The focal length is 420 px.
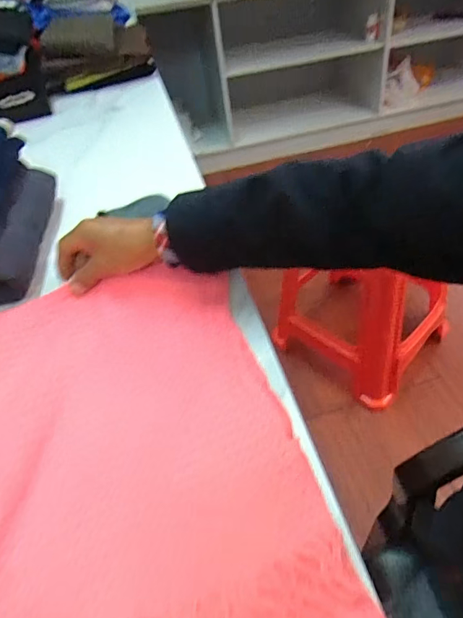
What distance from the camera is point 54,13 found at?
35.00 inches

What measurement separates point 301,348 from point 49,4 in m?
1.014

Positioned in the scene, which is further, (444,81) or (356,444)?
(444,81)

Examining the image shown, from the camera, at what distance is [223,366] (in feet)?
1.384

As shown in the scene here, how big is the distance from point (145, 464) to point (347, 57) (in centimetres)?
174.6

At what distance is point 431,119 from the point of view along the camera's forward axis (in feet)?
5.802

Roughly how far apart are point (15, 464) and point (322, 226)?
1.094 ft

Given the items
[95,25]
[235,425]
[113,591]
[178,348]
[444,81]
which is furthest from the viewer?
[444,81]

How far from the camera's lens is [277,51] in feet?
5.100

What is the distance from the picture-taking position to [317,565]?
0.953 ft

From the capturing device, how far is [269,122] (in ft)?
6.194

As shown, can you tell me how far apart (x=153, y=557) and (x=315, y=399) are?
0.926m

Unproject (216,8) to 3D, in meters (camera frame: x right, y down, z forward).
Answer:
(-0.049, -0.989, 1.318)

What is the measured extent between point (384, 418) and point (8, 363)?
37.35 inches

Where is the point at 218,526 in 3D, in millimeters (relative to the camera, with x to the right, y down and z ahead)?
(-8, 154, 317)

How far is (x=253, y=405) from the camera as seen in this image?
1.234 feet

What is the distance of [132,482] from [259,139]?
187.8 centimetres

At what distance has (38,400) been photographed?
1.356 ft

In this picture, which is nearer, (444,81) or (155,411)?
(155,411)

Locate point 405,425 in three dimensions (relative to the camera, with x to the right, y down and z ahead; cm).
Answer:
(45.3, 29.8, 109.7)

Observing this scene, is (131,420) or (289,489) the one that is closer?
(289,489)

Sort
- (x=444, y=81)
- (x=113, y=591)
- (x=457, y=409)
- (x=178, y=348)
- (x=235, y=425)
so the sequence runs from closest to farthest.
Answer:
(x=113, y=591) < (x=235, y=425) < (x=178, y=348) < (x=457, y=409) < (x=444, y=81)

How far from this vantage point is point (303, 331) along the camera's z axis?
116.6 cm
